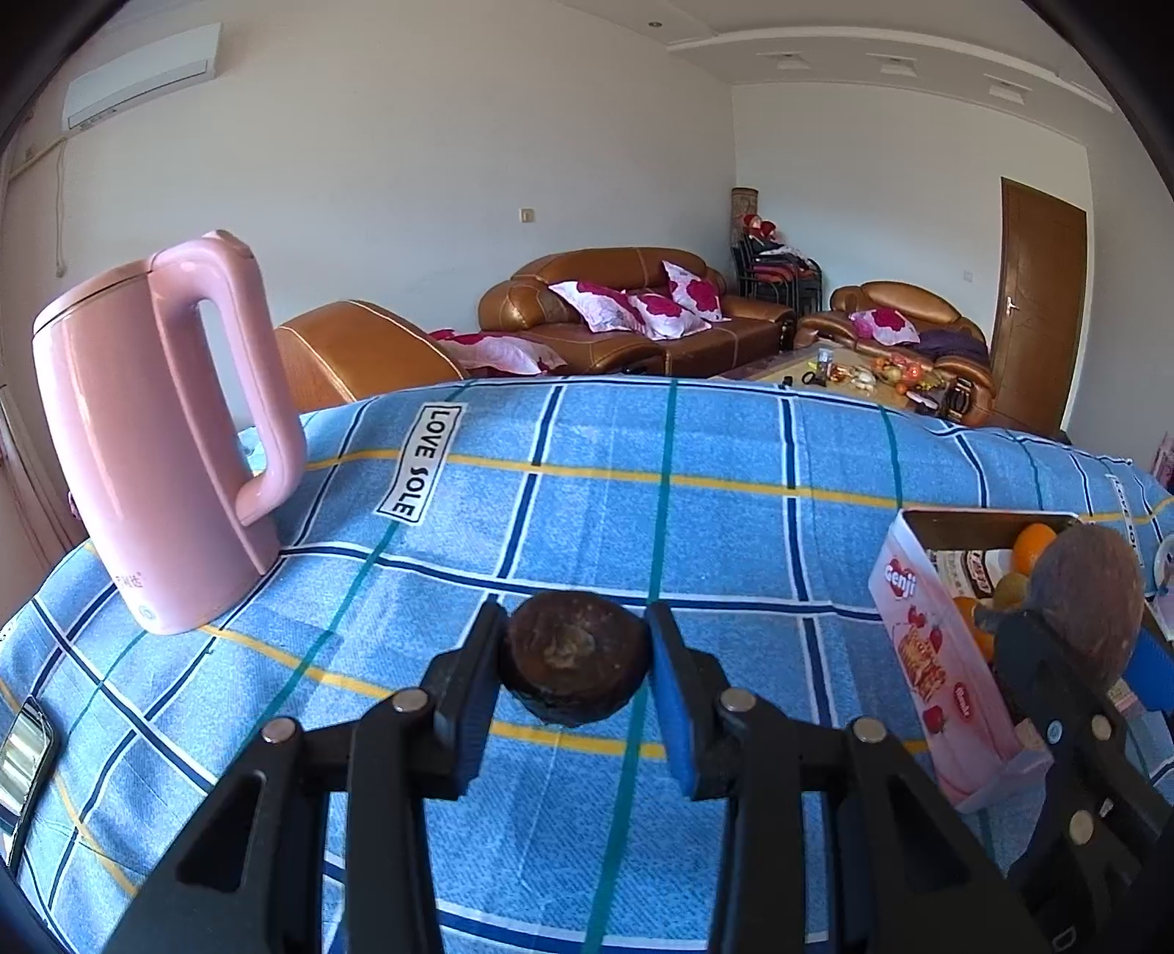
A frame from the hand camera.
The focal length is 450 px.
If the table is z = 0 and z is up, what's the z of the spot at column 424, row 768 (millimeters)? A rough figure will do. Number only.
90

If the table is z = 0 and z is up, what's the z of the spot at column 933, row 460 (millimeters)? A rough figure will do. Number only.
43

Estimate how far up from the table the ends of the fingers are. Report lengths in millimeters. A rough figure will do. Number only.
60

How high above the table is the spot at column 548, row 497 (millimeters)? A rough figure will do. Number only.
15

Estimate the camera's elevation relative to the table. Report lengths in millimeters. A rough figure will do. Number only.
162

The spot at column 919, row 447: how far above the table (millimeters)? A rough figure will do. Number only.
48

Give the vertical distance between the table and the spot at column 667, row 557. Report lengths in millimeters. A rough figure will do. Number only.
0

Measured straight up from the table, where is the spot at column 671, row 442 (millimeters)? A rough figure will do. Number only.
37

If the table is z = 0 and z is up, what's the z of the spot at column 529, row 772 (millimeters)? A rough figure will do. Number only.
0

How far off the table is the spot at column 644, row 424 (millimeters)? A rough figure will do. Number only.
43

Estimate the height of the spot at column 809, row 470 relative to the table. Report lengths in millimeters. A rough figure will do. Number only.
31

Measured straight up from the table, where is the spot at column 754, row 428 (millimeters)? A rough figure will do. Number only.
44

